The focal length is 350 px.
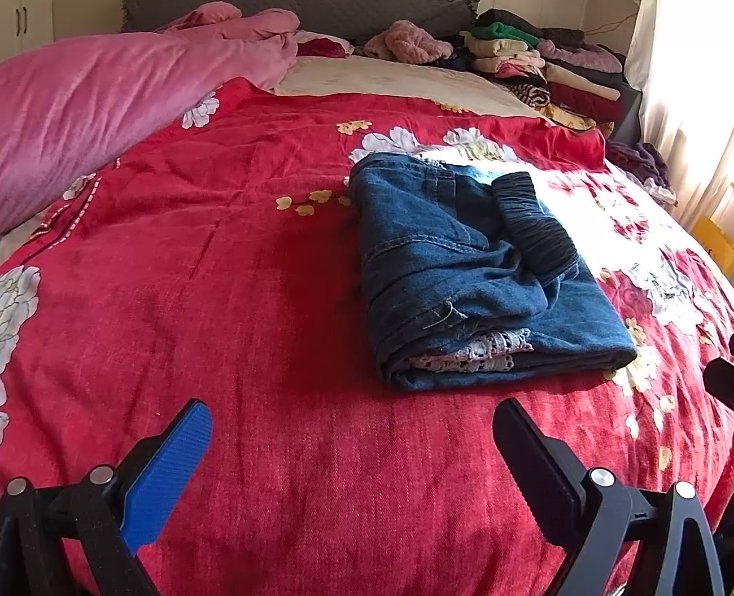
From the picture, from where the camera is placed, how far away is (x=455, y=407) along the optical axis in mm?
172

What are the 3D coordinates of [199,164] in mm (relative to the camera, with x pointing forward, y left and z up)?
(313, 172, 141)

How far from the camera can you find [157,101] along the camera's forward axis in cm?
38.5

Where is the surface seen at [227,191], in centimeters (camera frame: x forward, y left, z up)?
(30.1, 13.2, 10.3)

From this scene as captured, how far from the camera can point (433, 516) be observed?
0.134m

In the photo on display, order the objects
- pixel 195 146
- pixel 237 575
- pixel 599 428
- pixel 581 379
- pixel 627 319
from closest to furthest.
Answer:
pixel 237 575 < pixel 599 428 < pixel 581 379 < pixel 627 319 < pixel 195 146

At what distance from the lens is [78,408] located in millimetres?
133

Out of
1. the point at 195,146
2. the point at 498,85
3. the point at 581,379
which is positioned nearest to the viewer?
the point at 581,379

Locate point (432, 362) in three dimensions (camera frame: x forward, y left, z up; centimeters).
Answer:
(17.0, -3.3, -3.2)

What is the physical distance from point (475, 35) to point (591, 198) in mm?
1784

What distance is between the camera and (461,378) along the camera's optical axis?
6.85 inches

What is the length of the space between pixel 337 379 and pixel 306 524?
0.075 m

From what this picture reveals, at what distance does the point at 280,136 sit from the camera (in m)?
0.342

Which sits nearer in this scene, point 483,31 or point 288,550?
point 288,550

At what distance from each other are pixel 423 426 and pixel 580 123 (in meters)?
2.001

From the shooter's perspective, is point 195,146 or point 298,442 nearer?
point 298,442

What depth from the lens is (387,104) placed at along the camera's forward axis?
0.519 metres

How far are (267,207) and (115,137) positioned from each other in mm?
293

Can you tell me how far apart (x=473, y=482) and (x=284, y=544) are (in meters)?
0.092

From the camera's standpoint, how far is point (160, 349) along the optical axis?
0.554 ft

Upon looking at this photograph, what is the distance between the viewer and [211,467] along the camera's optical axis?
0.443ft

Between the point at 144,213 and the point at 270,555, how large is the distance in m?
0.301
